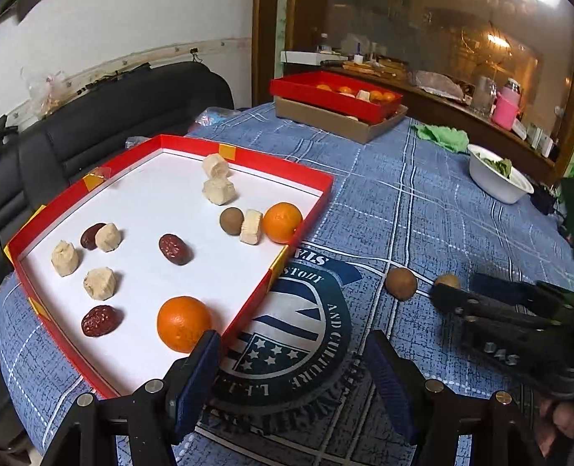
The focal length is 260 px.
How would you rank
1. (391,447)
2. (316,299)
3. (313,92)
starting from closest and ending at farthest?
(391,447), (316,299), (313,92)

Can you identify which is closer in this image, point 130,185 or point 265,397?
point 265,397

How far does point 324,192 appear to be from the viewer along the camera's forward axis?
0.234m

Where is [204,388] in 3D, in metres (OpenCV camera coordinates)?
(-0.031, 0.056, 0.078)

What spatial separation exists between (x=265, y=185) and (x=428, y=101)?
757mm

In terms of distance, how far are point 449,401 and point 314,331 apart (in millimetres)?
110

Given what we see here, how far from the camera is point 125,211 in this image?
231 millimetres

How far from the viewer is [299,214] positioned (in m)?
0.204

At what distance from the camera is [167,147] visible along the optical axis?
331 millimetres

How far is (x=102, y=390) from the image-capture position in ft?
0.297

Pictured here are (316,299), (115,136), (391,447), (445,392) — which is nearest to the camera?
(445,392)

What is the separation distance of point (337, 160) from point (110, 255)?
0.298 meters

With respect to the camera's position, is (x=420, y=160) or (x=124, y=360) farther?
(x=420, y=160)

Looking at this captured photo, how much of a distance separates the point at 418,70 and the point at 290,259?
107.1 cm

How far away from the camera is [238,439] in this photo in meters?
0.103

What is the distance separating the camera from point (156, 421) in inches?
1.98

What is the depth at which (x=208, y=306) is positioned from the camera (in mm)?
163

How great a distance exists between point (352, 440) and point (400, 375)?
7.4 centimetres

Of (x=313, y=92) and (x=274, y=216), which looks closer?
(x=274, y=216)

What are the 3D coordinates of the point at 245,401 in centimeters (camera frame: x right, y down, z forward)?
(-2.4, 9.5, 12.1)

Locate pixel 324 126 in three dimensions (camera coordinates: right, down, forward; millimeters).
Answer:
(67, -198, 440)

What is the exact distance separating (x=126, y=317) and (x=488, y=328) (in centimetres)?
22.6

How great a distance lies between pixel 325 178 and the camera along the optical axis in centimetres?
25.9
